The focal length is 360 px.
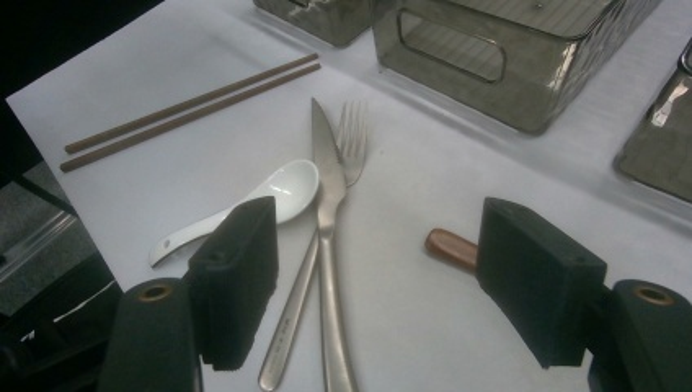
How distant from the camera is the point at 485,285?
0.318 feet

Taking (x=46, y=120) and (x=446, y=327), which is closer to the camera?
(x=446, y=327)

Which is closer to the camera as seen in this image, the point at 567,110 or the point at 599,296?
the point at 599,296

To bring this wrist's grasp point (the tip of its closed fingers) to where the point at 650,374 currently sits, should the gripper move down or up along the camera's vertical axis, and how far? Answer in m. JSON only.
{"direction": "down", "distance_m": 0.019}

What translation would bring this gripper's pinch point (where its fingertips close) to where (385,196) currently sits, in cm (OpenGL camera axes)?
(1.8, 0.6, -12.8)

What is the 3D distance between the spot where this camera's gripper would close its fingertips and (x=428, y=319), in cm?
10.9

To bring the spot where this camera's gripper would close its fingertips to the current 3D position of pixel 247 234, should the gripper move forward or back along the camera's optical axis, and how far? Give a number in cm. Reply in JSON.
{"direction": "back", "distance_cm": 3.3}

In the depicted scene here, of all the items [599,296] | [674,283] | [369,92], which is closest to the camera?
[599,296]

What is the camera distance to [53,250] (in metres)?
1.15

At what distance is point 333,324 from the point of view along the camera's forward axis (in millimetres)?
199

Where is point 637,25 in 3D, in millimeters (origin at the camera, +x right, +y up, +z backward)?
(220, 129, -266)

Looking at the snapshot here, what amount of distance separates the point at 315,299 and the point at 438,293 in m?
0.07

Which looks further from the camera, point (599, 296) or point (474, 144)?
point (474, 144)

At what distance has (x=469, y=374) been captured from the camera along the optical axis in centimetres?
17.7

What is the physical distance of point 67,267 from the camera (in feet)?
3.61

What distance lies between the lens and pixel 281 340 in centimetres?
20.2

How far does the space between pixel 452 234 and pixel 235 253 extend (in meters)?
0.16

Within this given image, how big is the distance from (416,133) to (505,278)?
188 mm

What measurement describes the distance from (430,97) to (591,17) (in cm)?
15.1

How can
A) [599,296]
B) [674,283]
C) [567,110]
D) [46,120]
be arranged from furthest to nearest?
[46,120] → [567,110] → [674,283] → [599,296]

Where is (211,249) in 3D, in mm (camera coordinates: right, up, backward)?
(-28, -11, -74)

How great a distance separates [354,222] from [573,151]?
0.15 meters

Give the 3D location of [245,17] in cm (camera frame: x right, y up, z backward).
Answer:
(-11.1, 19.9, -39.2)

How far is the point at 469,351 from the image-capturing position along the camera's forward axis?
0.599ft

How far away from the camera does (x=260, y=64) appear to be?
343mm

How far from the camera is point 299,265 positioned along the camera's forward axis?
0.23m

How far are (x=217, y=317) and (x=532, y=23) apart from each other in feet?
1.10
